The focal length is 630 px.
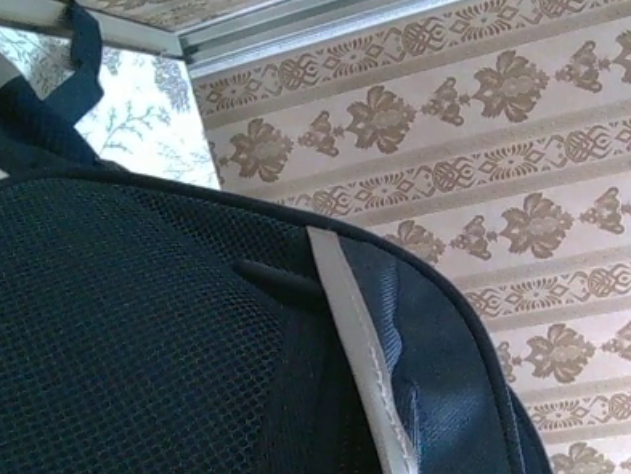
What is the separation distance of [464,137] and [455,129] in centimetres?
1.3

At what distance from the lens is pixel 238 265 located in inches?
6.78

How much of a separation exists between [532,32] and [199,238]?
526 millimetres

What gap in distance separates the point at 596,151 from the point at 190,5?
407 millimetres

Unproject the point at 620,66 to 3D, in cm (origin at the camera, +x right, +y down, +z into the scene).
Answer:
(29.2, -16.4, 58.6)

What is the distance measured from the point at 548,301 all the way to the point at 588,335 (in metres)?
0.057

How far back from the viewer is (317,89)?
67.5cm

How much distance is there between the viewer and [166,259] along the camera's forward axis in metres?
0.177

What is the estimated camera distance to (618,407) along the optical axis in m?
0.637

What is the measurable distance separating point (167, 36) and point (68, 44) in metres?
0.181

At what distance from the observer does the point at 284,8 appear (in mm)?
637

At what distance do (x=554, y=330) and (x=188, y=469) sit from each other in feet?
1.920

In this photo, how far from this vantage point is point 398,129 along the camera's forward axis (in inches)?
25.87

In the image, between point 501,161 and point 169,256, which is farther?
point 501,161

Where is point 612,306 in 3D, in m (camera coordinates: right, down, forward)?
(0.311, 0.071, 0.622)

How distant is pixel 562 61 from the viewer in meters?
0.601

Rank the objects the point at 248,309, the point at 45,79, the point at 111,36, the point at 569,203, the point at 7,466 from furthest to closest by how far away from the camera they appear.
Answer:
the point at 569,203 > the point at 111,36 > the point at 45,79 > the point at 248,309 > the point at 7,466

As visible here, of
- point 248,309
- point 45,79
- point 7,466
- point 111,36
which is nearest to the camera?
point 7,466

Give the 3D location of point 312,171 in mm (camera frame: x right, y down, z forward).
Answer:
(-2, -70, 692)

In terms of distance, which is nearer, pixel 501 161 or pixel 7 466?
pixel 7 466

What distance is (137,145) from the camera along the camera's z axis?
519 millimetres

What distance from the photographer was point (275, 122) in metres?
0.695

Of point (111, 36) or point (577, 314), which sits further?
point (577, 314)
